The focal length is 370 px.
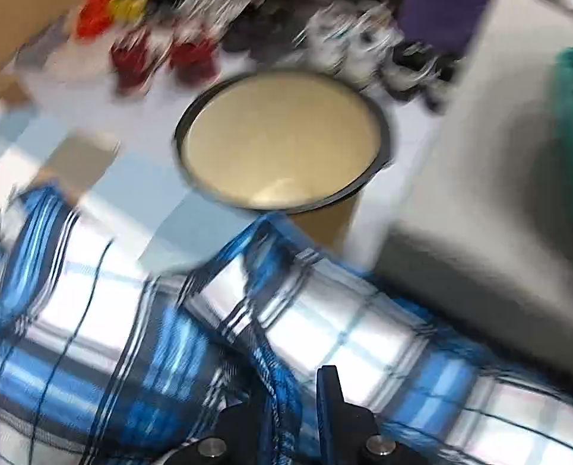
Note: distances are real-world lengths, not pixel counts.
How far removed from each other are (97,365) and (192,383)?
3.7 centimetres

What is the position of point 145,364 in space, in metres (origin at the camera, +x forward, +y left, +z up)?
(0.119, 0.051, -0.046)

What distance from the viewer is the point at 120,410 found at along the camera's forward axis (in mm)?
110

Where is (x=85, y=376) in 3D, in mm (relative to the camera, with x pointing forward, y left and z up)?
(113, 75, -50)

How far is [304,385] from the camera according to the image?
0.111 meters

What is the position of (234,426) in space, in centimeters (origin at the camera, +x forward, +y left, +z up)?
(7.6, 1.2, -4.4)

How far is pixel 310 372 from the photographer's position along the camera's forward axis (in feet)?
0.371

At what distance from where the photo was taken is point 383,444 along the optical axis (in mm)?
65

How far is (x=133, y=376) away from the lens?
116 millimetres

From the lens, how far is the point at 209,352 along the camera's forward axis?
0.123 m

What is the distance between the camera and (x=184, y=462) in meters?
0.060

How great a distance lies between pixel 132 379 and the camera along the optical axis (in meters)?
0.115

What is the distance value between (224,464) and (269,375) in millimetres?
49

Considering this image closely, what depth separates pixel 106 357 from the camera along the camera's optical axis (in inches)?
4.64
